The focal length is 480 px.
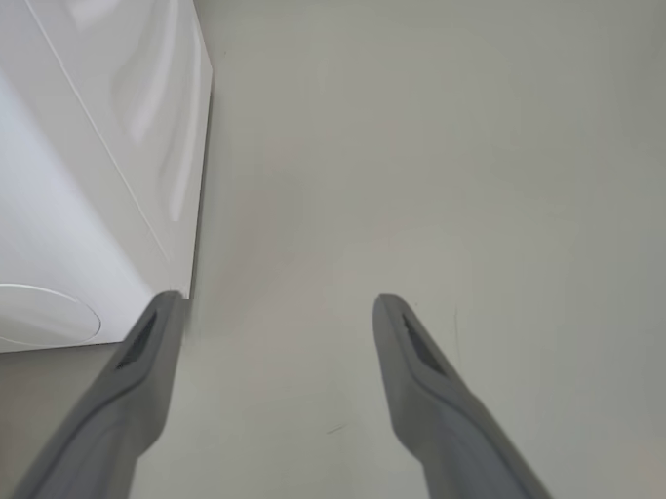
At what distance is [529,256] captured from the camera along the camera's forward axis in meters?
0.432

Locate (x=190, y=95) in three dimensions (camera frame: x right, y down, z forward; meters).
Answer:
(-0.150, -0.163, 0.485)

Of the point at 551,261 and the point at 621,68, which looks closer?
the point at 551,261

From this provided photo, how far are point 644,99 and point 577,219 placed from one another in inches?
7.25

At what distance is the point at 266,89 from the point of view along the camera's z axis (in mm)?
601

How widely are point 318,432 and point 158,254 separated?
17.9 centimetres

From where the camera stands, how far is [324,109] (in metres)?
0.568

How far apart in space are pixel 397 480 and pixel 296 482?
69 millimetres

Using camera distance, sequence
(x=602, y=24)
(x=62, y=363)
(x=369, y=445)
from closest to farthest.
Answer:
(x=369, y=445) → (x=62, y=363) → (x=602, y=24)

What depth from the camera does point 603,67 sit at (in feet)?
1.846

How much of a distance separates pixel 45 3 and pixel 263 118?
0.357 metres

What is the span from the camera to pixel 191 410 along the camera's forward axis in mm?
375

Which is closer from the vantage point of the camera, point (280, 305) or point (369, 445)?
point (369, 445)

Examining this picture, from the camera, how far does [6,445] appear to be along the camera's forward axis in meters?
0.367

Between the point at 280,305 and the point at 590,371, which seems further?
the point at 280,305

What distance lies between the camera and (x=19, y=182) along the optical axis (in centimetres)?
23.4

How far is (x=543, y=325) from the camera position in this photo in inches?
15.61

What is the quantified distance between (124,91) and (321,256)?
224 mm

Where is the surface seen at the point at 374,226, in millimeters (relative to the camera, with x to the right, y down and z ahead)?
(39, -22, 464)

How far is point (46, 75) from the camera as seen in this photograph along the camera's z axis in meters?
0.219

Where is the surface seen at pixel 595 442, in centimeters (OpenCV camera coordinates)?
(17.2, 12.8, 34.7)

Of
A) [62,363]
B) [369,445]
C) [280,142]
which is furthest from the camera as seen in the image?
[280,142]

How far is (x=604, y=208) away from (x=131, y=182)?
401mm
